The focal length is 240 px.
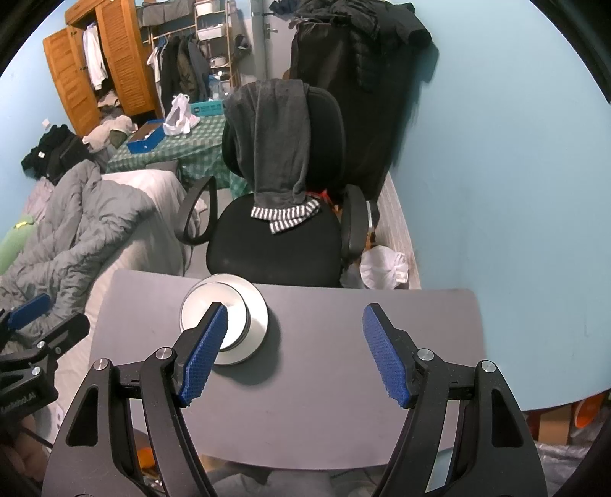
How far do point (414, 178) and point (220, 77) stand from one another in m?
1.802

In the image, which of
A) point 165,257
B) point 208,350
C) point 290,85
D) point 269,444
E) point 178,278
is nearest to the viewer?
point 208,350

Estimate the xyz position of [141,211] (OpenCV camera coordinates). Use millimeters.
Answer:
(-678, -161, 861)

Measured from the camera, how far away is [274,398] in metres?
0.367

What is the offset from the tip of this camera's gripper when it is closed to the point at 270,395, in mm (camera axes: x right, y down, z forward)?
(-48, 234, 241)

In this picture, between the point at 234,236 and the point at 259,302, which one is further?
the point at 234,236

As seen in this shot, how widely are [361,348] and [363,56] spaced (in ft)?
2.936

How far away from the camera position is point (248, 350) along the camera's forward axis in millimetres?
367

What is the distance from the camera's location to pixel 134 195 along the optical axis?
88.4cm

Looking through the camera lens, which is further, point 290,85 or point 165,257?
point 165,257

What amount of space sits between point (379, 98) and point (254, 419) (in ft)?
3.583

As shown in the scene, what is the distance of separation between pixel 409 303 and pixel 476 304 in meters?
0.203

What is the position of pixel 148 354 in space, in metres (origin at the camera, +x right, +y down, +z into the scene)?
(-0.316, 0.227, 0.395)

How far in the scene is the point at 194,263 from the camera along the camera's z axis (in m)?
1.296

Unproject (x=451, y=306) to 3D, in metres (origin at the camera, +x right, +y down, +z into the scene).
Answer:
(0.363, 0.135, 0.453)

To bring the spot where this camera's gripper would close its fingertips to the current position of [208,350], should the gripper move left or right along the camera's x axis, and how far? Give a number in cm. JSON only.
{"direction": "left", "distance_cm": 3.7}

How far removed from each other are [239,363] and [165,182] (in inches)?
41.60

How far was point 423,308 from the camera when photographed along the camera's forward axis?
0.454 meters

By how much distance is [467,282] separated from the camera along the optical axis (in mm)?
510

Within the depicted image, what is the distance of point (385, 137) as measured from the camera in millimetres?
932

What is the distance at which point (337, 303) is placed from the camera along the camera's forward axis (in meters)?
0.468

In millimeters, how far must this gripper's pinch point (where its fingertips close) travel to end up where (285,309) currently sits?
344

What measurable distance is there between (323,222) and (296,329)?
0.498 m

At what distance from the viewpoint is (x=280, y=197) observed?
0.879 meters

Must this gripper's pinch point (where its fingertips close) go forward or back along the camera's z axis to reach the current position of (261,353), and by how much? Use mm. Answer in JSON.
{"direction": "forward", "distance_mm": 283}

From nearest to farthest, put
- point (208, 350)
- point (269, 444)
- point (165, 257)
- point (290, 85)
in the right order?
point (208, 350) < point (269, 444) < point (290, 85) < point (165, 257)

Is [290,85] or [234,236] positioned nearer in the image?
[290,85]
